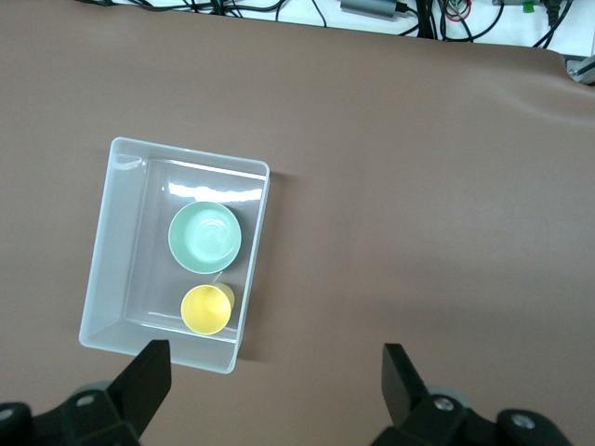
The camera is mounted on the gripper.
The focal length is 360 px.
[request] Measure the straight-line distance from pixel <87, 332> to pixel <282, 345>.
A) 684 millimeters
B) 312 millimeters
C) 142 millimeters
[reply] B
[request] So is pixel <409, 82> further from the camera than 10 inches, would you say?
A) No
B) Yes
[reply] B
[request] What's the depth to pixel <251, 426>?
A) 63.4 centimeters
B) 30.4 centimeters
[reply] A
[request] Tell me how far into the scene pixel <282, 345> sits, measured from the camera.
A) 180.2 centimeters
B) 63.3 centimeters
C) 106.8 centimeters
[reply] B
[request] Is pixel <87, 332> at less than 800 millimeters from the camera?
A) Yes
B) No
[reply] A
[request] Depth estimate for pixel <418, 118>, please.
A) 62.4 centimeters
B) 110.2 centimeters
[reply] A
